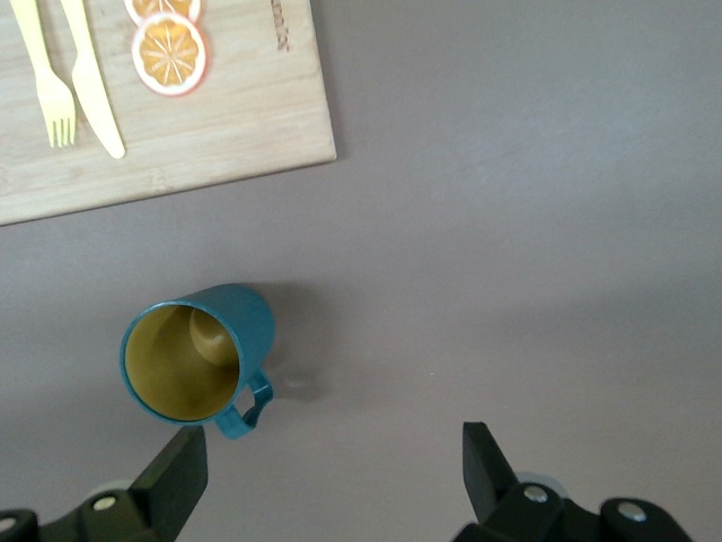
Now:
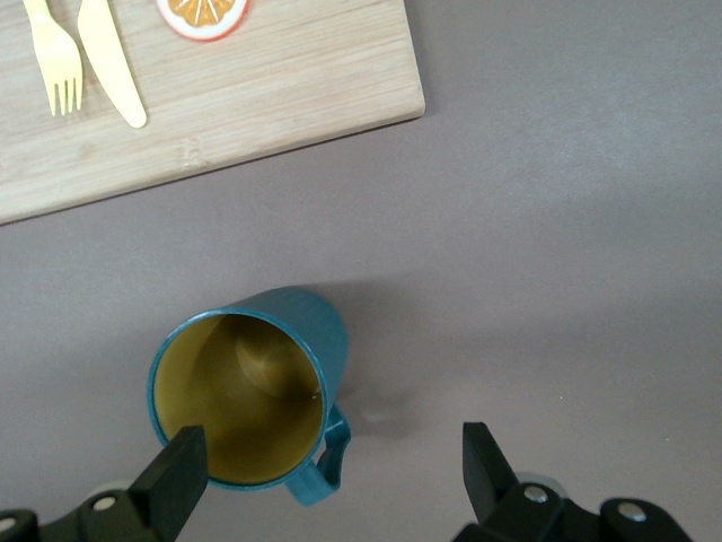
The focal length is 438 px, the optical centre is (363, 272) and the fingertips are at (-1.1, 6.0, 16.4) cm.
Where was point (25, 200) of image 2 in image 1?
[26, 208]
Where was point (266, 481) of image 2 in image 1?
[200, 419]
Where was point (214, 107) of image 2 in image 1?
[177, 146]
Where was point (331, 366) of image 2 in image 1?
[256, 345]
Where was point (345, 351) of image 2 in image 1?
[272, 334]
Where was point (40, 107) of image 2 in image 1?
[40, 137]
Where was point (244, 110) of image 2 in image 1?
[200, 150]
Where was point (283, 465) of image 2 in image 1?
[214, 409]
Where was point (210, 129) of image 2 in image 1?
[173, 162]
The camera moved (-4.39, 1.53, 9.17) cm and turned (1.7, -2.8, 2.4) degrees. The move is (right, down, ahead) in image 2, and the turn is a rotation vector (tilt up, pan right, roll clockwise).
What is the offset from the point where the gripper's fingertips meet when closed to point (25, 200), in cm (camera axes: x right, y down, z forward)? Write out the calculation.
In image 1: (26, 208)
Lens distortion: small
With the camera's turn undone = (26, 208) rotated by (-1.7, 2.8, -2.4) degrees = (58, 236)
Disparity in y = 236 - 200 = 36 px
Pixels from centre = 236 - 272 = -36 px
Depth = (focal length × move down - pixels from centre × move ahead) / disparity = (438 × 1.53 - (-36) × 9.17) / 36 = (670.14 - (-330.12)) / 36 = 1000.26 / 36 = 27.8 cm
Right of the camera ≈ -21.8 cm
Down from the camera ≈ -4.7 cm
From the fingertips = (right, down, depth) - fingertips = (-21.8, -4.7, 27.8) - (-1.1, 6.0, 16.4) = (-20.7, -10.7, 11.4) cm
Would closing now pinch that exact spot? no
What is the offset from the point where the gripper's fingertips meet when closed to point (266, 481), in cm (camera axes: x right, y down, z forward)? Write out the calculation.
In image 1: (200, 419)
Lens distortion: small
With the camera's turn undone = (200, 419) rotated by (-1.7, 2.8, -2.4) degrees = (229, 437)
Disparity in y = 437 - 481 = -44 px
Pixels from centre = 437 - 272 = 165 px
Depth = (focal length × move down - pixels from centre × move ahead) / disparity = (438 × 1.53 - 165 × 9.17) / (-44) = (670.14 - 1513.05) / (-44) = -842.91 / (-44) = 19.2 cm
Right of the camera = (x - centre x) × depth / focal length = (266 - 363) × 19.2 / 438 = -4.3 cm
Down from the camera = (y - centre y) × depth / focal length = (481 - 272) × 19.2 / 438 = 9.2 cm
From the fingertips = (right, down, depth) - fingertips = (-4.3, 9.2, 19.2) - (-1.1, 6.0, 16.4) = (-3.2, 3.2, 2.8) cm
Would closing now pinch that exact spot? no
